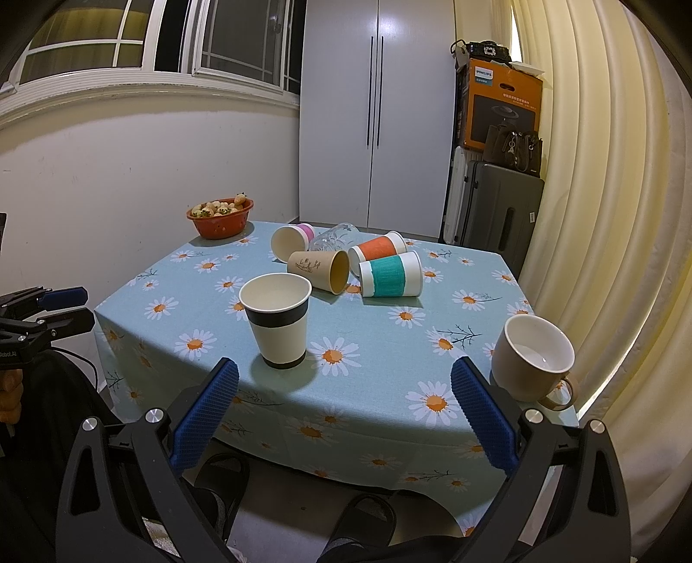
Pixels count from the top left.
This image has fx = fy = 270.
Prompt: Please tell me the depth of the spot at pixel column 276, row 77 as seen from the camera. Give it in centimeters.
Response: 121.9 cm

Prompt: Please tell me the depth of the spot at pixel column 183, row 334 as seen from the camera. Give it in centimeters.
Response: 32.9 cm

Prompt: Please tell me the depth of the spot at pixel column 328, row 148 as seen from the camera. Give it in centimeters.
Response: 162.3 cm

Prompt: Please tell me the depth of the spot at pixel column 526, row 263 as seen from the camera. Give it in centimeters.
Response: 112.2 cm

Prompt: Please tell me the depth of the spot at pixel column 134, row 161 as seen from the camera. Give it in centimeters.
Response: 57.3 cm

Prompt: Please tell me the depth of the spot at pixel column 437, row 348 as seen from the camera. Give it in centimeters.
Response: 32.9 cm

